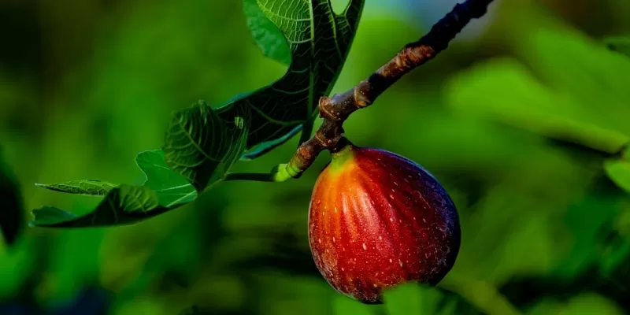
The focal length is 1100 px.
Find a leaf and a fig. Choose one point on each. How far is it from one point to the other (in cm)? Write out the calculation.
Leaf: at (125, 198), depth ≈ 30.7 cm
Fig: at (379, 224), depth ≈ 34.5 cm
Gap in the image plane ≈ 7.4 cm
Depth gap = 34.5 - 30.7 = 3.8 cm
Total distance = √(gap in the image plane² + depth gap²) = √(7.4² + 3.8²) = 8.3 cm
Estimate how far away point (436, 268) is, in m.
0.349
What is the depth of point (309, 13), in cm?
35.0
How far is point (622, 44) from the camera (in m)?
0.415
